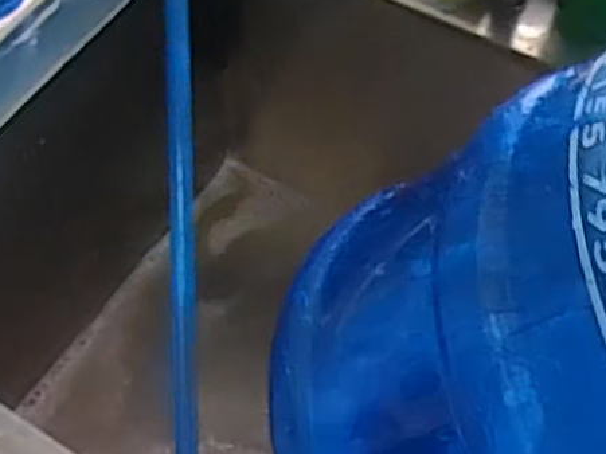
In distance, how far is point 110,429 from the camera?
88.8 centimetres

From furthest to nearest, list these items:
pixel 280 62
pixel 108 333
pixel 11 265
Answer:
pixel 280 62, pixel 108 333, pixel 11 265

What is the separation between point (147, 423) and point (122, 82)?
344mm

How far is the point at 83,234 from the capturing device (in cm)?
93.1

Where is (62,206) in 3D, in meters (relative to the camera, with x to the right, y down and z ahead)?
(-0.241, -0.021, 0.901)

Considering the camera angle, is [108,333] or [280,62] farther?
[280,62]

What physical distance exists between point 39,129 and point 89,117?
62 millimetres

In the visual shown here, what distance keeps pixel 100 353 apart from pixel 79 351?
2.1 centimetres

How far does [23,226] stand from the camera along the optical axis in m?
0.863

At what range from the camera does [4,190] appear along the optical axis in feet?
2.734

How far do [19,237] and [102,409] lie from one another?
186 millimetres

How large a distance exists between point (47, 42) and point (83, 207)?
9.74 inches

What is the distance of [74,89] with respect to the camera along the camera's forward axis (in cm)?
88.1

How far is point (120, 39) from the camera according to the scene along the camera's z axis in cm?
91.2

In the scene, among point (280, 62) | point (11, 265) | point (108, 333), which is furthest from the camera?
point (280, 62)

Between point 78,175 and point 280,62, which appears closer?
point 78,175

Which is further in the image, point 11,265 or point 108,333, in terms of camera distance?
point 108,333

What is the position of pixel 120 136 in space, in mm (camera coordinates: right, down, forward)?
(-191, -95, 938)

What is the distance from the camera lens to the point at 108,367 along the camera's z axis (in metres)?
0.948

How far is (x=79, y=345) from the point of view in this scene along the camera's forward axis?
0.940m

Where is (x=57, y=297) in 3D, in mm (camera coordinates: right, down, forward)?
(-248, 71, 914)

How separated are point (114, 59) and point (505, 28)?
39.6 cm

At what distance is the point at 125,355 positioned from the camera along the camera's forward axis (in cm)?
95.7
